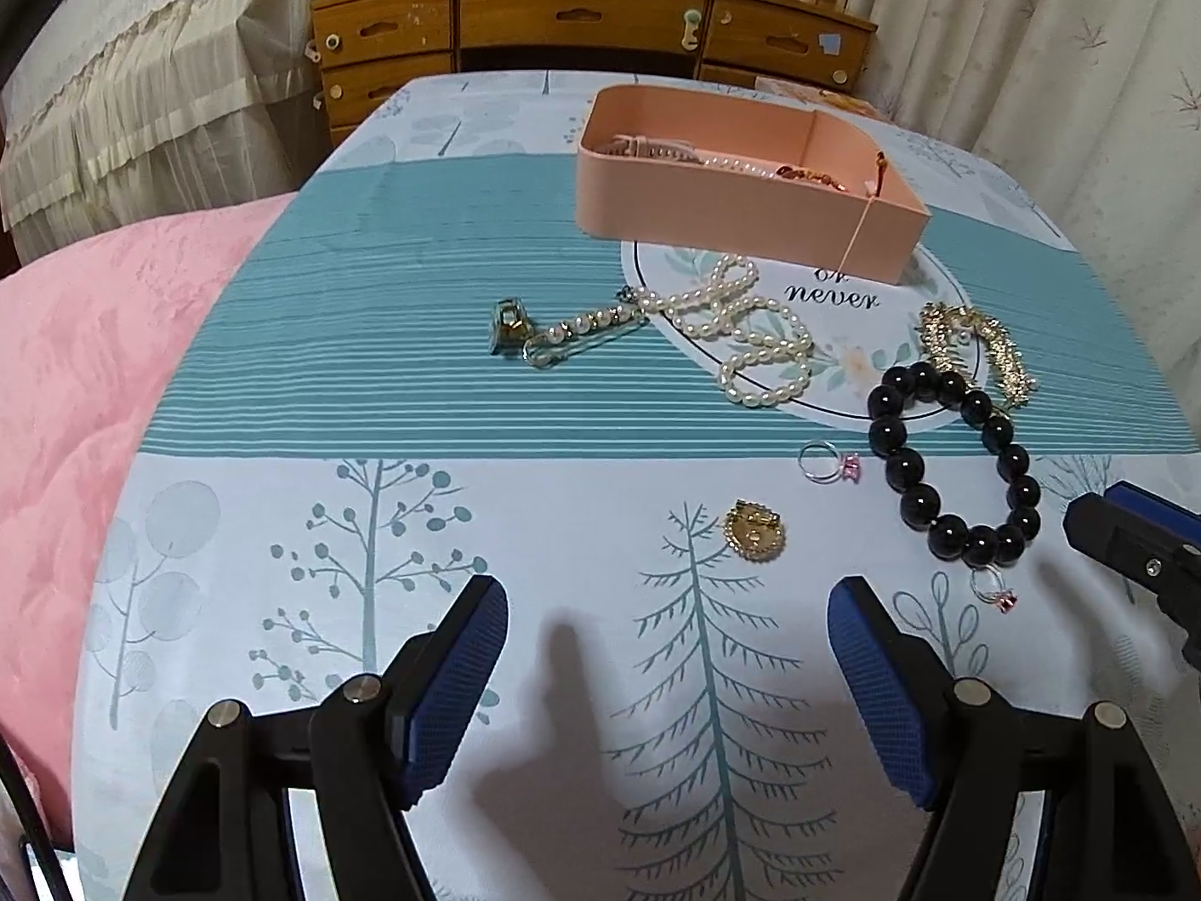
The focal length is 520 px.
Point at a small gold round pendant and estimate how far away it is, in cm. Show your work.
Location: (751, 527)
Edge pixels: (724, 518), (783, 547)
Size in pixels = sqrt((783 - 724)**2 + (547 - 518)**2) = 66 px
Real size ~ 2.1 cm
Distance from the camera = focal length * real size / size in pixels = 520 * 2.1 / 66 = 16.5 cm
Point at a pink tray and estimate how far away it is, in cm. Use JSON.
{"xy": [623, 196], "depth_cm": 22.3}
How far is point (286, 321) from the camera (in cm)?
19.2
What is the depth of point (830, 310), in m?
0.24
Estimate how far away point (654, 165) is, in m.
0.21
